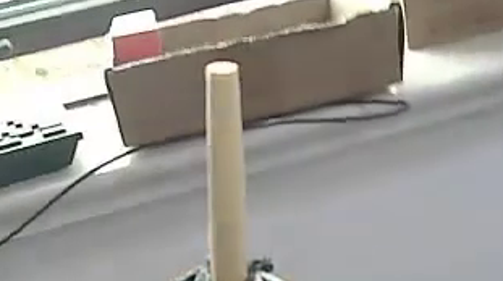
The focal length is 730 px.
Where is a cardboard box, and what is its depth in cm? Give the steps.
Pixel: (312, 50)
Edges: (110, 95), (401, 32)
Size in the image = sqrt((401 - 110)^2 + (95 - 32)^2) = 298 px
True size ≈ 17.6 cm
Distance = focal length * true size / size in the image = 730 * 17.6 / 298 = 43.1 cm
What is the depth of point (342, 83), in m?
0.45
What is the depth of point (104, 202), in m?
0.43
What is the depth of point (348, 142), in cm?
47.3
